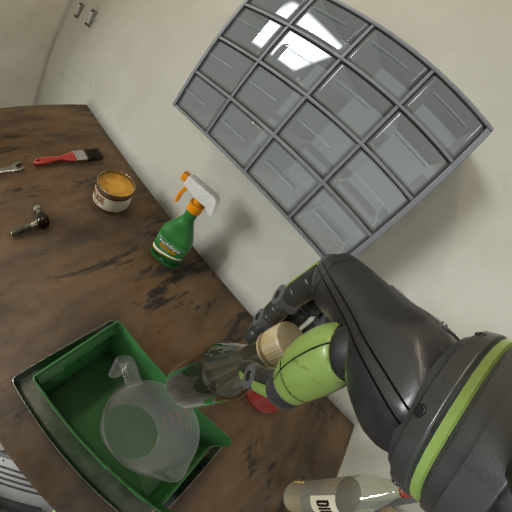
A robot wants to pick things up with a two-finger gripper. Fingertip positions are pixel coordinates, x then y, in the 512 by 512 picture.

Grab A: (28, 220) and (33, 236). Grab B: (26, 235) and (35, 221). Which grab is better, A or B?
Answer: A

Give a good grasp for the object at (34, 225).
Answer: [[24, 220], [43, 237]]

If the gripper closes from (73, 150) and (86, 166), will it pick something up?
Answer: Yes

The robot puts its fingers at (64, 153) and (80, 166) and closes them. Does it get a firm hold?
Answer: Yes

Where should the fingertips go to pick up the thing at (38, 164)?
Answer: [[66, 151], [80, 167]]

